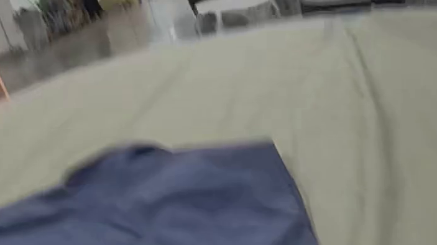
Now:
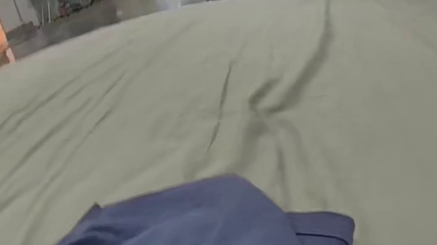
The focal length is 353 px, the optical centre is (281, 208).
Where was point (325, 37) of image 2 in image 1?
[379, 127]
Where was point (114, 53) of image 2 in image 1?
[67, 130]
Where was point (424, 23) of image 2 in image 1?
out of view
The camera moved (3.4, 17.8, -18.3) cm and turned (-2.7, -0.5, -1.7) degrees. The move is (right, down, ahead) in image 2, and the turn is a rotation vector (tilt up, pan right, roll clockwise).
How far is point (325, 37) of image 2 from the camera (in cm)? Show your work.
Match in image 1: (379, 127)
Lens distortion: too large to triangulate
Depth ≈ 51.9 cm
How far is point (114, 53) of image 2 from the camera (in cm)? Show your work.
Match in image 1: (67, 130)
Lens distortion: too large to triangulate
Depth ≈ 65.0 cm
